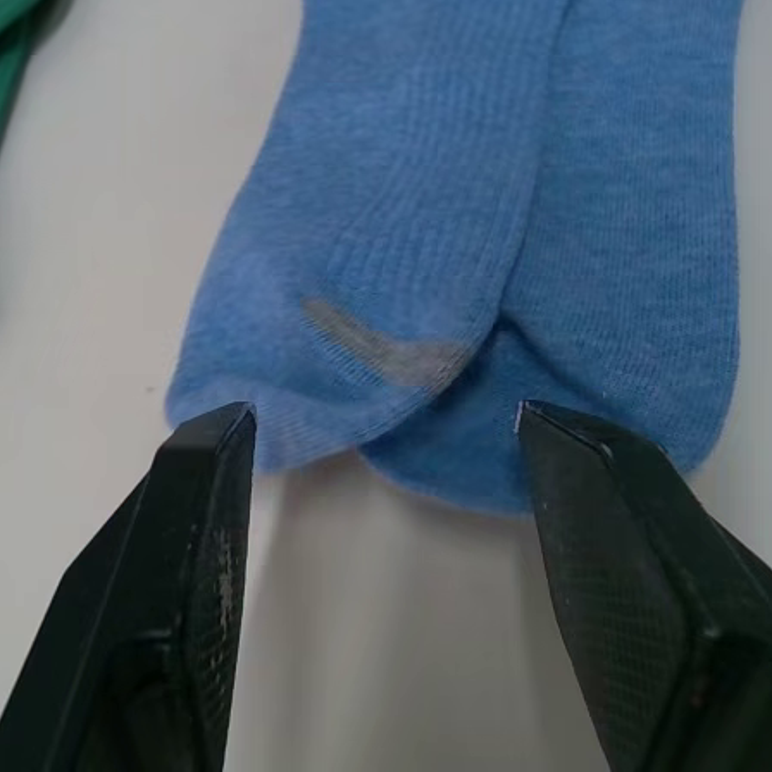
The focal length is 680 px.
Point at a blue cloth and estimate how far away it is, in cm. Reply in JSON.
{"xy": [483, 216], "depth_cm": 12.7}
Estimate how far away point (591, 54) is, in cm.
15.2
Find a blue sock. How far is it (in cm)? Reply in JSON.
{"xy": [367, 245], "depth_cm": 12.7}
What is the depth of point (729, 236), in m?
0.12
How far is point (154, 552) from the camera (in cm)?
6.4
